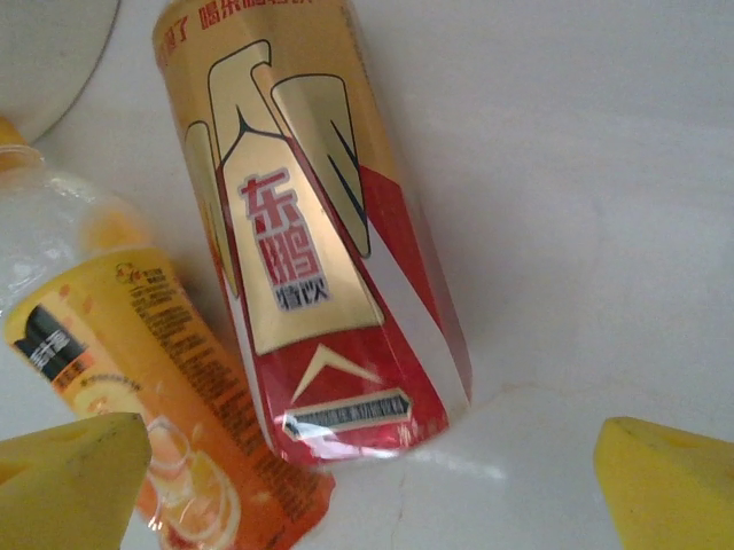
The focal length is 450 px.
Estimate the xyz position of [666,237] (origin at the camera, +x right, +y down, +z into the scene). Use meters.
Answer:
(0.104, -0.013, 0.153)

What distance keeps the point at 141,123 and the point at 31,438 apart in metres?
0.157

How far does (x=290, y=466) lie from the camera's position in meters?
0.160

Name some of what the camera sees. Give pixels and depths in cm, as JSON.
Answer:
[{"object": "orange-labelled bottle", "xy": [126, 344], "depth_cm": 15.2}, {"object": "gold-and-red labelled bottle", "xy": [311, 264], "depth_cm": 11.8}]

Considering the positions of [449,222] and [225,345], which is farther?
[225,345]

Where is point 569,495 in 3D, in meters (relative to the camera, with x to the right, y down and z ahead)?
(0.080, 0.087, 0.175)

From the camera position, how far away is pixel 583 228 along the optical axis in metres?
0.159

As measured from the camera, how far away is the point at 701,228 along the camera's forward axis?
150 mm

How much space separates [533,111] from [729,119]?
6.0cm

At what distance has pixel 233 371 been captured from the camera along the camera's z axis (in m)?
0.174

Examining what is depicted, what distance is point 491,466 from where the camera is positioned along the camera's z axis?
7.14 inches

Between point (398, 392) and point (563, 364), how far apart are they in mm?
83

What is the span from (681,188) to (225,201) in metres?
0.147

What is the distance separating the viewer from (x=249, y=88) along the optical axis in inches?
4.53

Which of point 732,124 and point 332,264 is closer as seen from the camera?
point 332,264

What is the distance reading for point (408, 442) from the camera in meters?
0.120

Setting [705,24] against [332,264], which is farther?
[705,24]

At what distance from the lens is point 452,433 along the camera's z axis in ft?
0.601
